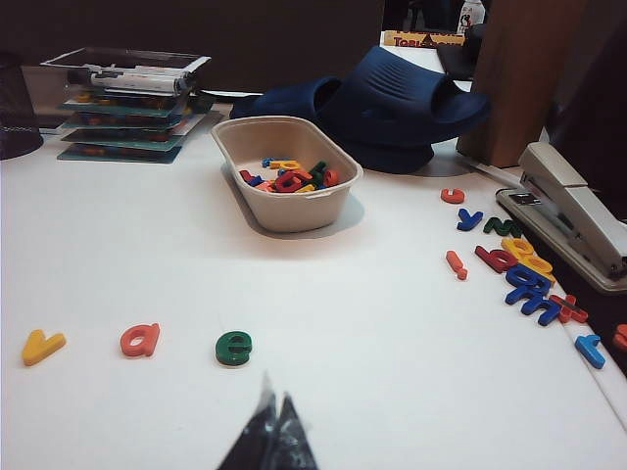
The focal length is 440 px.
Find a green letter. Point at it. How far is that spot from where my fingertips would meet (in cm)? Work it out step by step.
Where the fingertips would meet: at (277, 406), depth ~ 9.6 cm
Green letter: at (234, 348), depth ~ 27.9 cm
Forward = object depth - fingertip depth = 27.9 - 9.6 = 18.3 cm
Right of the fingertips ~ -4.4 cm
Down from the fingertips ~ 3.4 cm
Straight-line distance = sqrt(forward**2 + right**2 + down**2) = sqrt(18.3**2 + (-4.4)**2 + 3.4**2) = 19.1 cm
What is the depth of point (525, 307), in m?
0.32
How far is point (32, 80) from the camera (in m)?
0.64
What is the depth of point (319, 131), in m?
0.47
